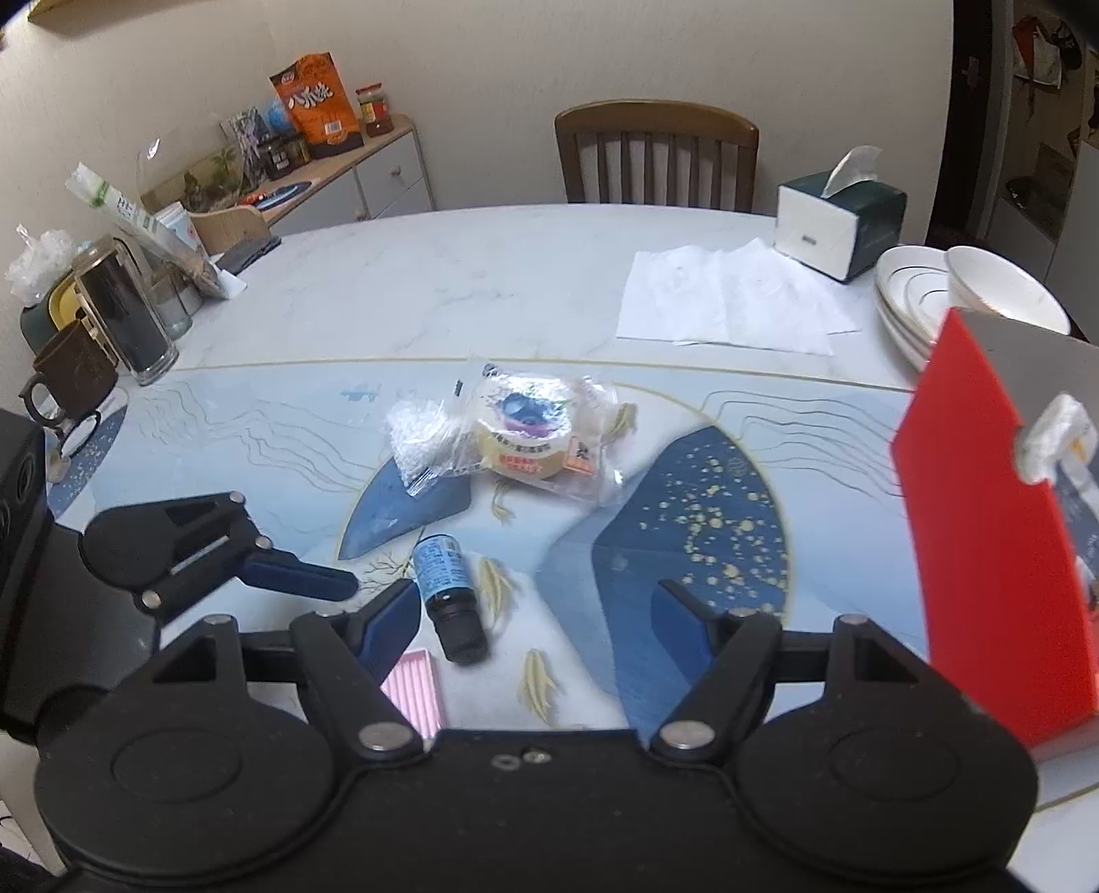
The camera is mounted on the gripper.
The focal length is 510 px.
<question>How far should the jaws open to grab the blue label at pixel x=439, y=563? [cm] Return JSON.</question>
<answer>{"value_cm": 2.4}</answer>
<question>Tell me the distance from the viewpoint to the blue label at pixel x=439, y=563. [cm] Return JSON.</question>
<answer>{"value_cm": 23.6}</answer>
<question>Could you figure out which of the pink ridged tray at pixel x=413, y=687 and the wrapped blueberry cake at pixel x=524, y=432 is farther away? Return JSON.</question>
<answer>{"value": "wrapped blueberry cake"}</answer>
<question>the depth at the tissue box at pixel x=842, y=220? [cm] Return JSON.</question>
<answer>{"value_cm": 34.8}</answer>
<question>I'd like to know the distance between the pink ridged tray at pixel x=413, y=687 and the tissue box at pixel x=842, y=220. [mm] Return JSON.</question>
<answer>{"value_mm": 470}</answer>
